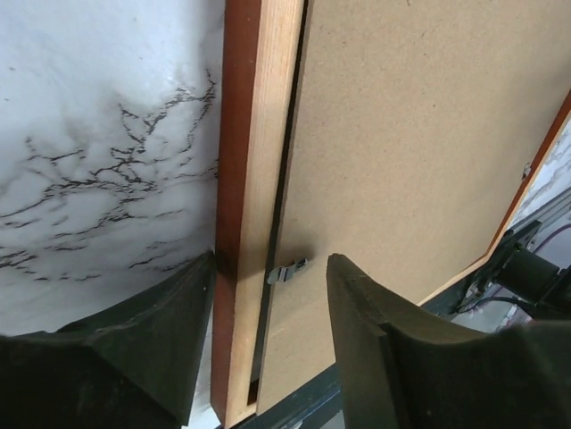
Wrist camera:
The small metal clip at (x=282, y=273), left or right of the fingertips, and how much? Laterally, the small metal clip at (x=282, y=273) lies away from the gripper tips by 0.4 cm right.
